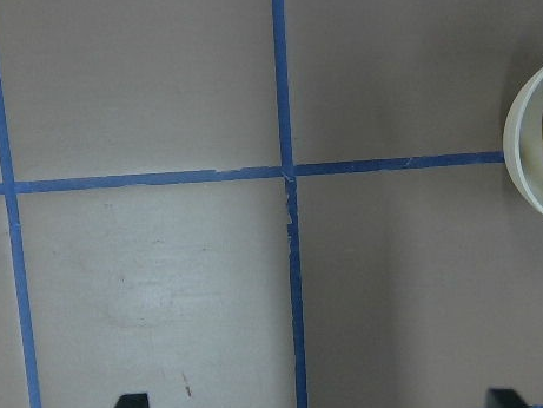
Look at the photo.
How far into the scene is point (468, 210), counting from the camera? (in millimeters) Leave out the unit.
484
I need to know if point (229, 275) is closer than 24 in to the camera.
Yes.
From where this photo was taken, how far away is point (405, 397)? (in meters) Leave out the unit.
0.505
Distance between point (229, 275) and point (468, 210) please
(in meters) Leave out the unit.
0.219
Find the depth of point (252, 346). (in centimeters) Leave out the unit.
49.4
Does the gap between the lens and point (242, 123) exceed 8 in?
Yes.
